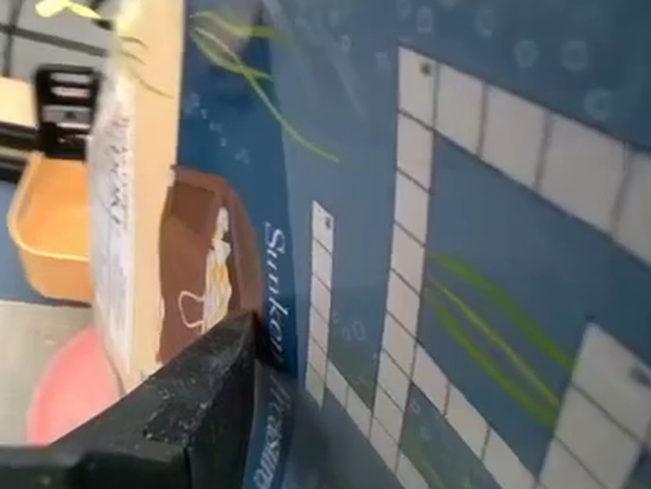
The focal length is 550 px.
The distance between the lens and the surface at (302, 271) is 3.6 inches.
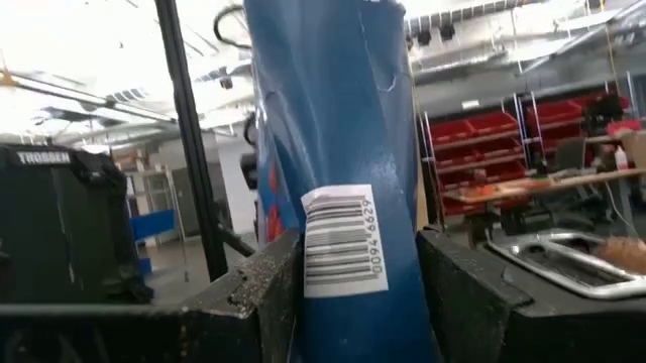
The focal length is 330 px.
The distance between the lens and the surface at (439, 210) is 138.4 inches.
